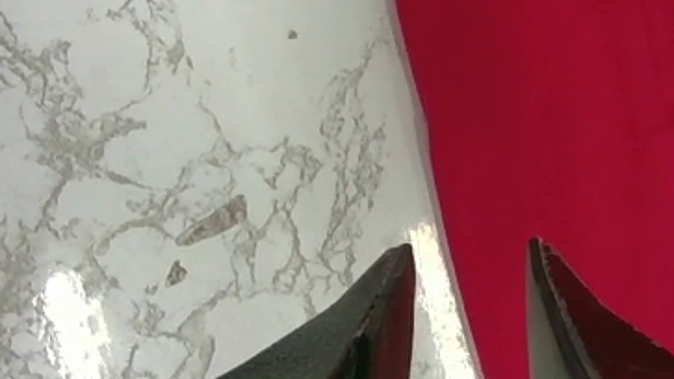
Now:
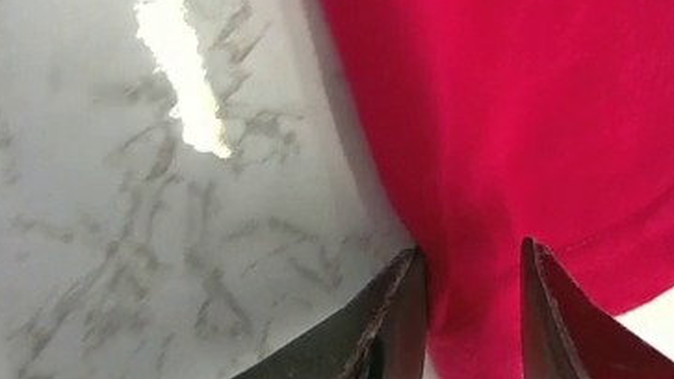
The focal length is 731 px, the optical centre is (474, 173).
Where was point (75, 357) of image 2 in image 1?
out of view
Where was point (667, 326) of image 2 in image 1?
out of view
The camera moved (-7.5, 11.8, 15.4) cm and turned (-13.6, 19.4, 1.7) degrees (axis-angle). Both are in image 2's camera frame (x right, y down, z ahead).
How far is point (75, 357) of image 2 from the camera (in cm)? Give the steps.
Same point in image 1: out of view, so can't triangulate
Estimated depth ≈ 11.4 cm
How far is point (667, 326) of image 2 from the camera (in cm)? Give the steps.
Same point in image 1: out of view, so can't triangulate
Estimated depth ≈ 21.5 cm
